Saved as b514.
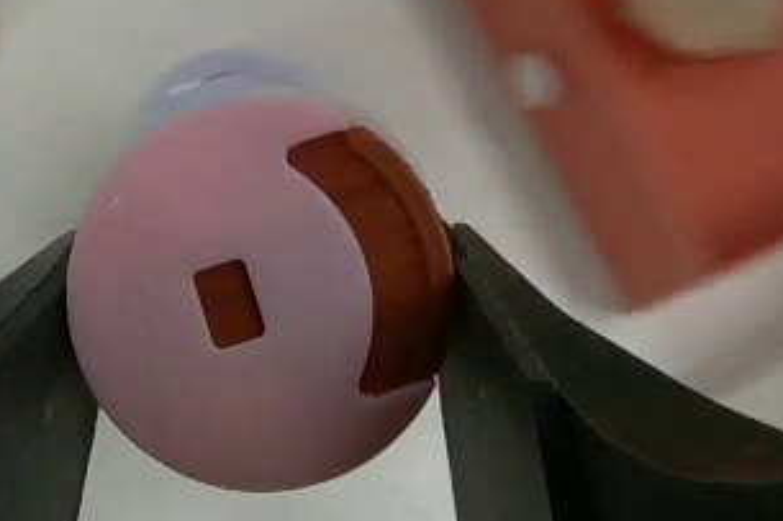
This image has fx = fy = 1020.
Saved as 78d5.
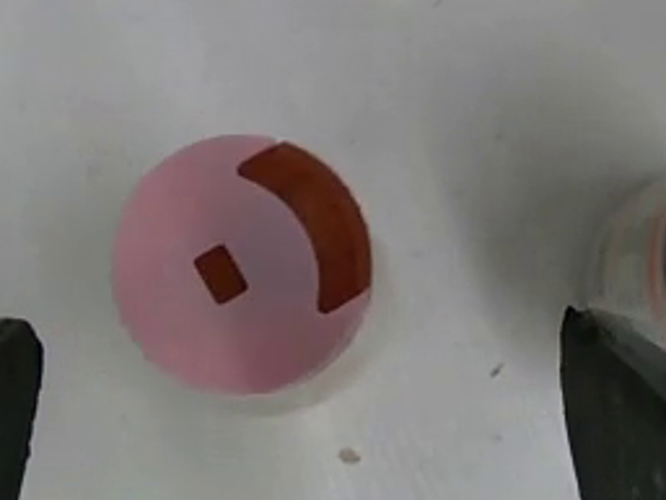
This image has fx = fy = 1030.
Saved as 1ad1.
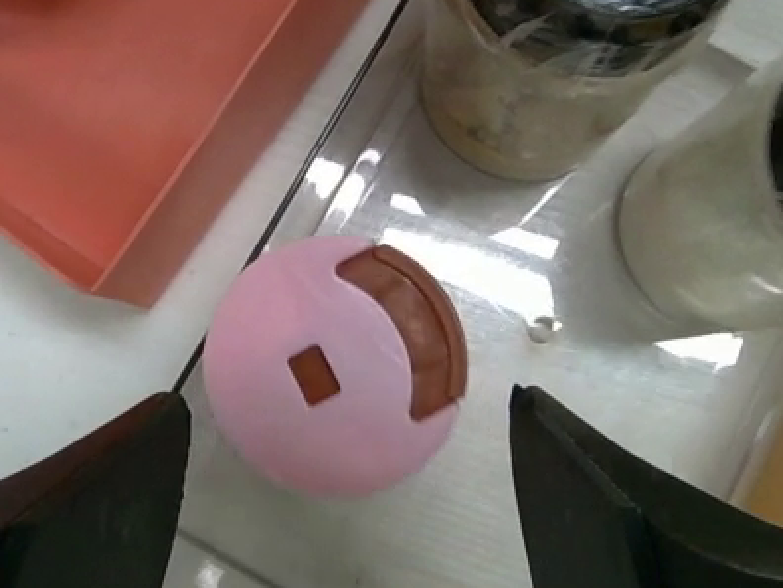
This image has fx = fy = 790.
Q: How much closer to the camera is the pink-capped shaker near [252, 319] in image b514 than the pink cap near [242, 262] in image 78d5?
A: 5.9 centimetres
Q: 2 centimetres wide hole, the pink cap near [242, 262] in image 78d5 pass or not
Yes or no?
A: No
